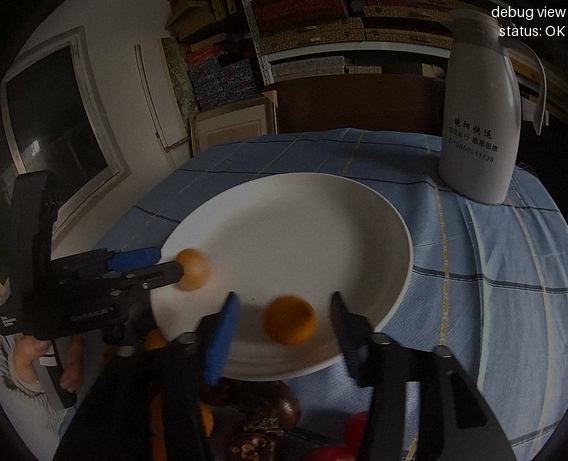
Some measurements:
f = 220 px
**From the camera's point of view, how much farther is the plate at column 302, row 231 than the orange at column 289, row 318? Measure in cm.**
Approximately 12.6 centimeters

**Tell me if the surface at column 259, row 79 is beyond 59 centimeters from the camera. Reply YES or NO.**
YES

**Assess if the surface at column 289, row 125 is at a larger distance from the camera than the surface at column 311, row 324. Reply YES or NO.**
YES

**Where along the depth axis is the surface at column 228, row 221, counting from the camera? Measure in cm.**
Approximately 28.1 centimeters

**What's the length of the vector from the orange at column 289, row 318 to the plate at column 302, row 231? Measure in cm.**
Approximately 13.9 centimeters

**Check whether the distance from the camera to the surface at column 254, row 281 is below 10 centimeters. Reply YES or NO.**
NO

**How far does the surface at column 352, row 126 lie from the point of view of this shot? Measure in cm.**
Approximately 95.2 centimeters

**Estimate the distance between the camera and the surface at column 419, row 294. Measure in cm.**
Approximately 16.5 centimeters

